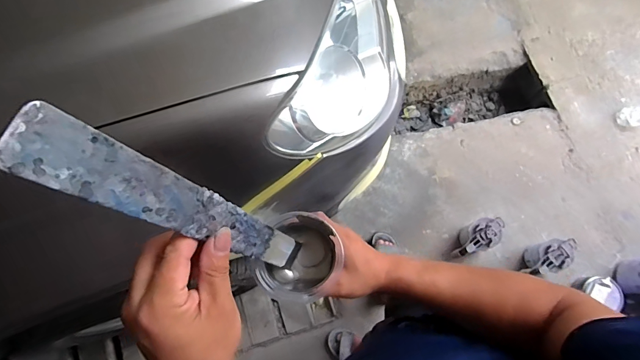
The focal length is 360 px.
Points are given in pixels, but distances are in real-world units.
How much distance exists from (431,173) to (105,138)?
1.329 meters

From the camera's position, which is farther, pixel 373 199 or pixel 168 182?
pixel 373 199

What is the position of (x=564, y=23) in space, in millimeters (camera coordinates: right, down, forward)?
(1062, -677, 1499)

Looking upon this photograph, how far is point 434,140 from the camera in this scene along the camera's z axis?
1445 mm

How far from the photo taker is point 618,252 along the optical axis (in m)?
1.272

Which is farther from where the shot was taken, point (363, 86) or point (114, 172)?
point (363, 86)

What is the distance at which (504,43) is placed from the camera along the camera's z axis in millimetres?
1506

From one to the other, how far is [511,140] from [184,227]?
1457mm

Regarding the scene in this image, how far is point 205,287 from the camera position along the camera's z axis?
0.842ft

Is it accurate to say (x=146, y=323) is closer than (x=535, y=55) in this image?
Yes

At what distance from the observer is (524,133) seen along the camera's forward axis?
140.3 centimetres

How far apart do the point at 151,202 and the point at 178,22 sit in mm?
851

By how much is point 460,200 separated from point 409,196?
0.677 ft

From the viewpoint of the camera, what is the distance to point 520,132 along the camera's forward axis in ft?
4.620

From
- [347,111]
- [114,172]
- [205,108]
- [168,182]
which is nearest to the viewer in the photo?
[114,172]

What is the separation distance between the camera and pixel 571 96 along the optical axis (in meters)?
1.435

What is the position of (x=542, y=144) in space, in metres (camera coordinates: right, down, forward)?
(0.902, -0.142, 1.391)

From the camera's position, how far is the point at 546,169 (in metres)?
1.361

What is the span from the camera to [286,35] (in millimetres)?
906

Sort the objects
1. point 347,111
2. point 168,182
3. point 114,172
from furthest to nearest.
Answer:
point 347,111 → point 168,182 → point 114,172

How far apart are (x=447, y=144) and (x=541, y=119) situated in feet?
1.351

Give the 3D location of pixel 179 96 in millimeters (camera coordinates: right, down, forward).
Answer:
(-350, -208, 955)
